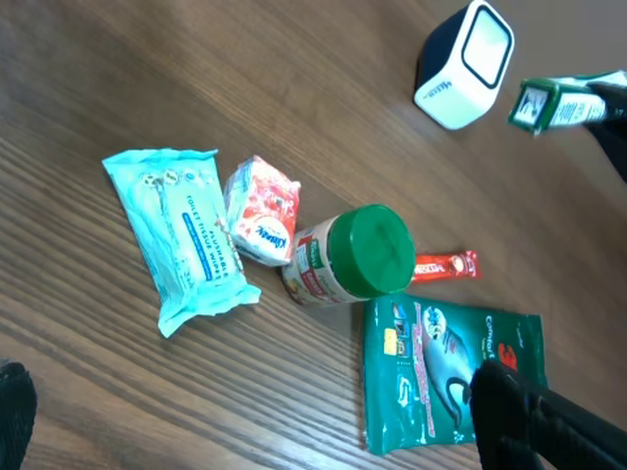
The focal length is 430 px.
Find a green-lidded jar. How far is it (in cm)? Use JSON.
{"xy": [350, 266], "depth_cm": 28.6}
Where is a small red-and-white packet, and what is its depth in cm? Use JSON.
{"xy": [260, 191], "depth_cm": 31.8}
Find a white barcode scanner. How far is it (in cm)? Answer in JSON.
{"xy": [469, 46], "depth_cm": 48.6}
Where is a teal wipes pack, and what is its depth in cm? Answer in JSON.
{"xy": [165, 178], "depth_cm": 28.5}
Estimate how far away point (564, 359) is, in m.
0.563
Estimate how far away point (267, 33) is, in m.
0.415
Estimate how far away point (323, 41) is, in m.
0.459
